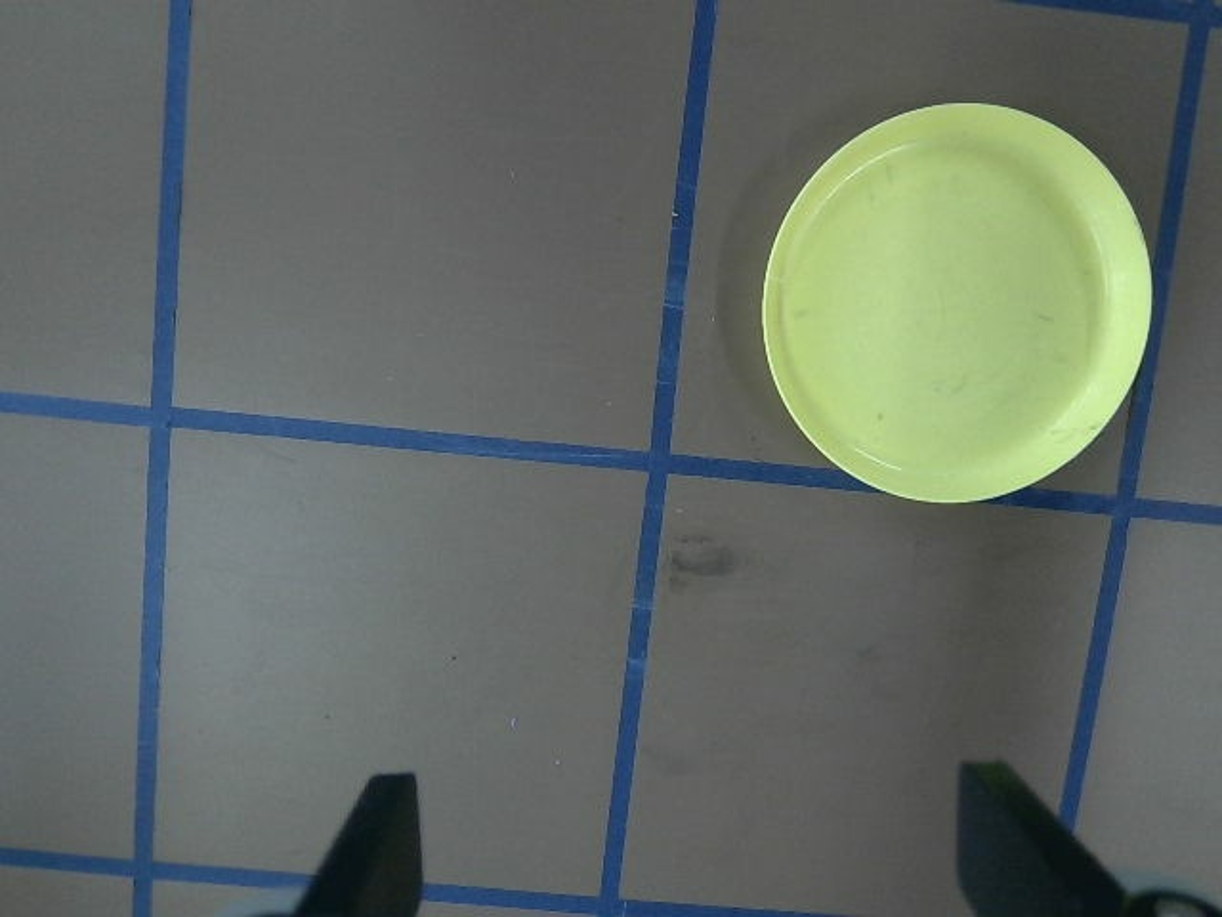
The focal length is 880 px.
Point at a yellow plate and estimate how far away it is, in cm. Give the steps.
Position in the image: (957, 287)
Endpoints: (957, 106), (957, 501)
Size in pixels = 501 - 106 = 395 px
True size ≈ 18.6 cm
Distance from the camera = focal length · true size / size in pixels = 880 · 18.6 / 395 = 41.4 cm
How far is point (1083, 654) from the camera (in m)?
0.458
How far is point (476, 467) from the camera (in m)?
0.437
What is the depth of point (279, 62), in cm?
41.0
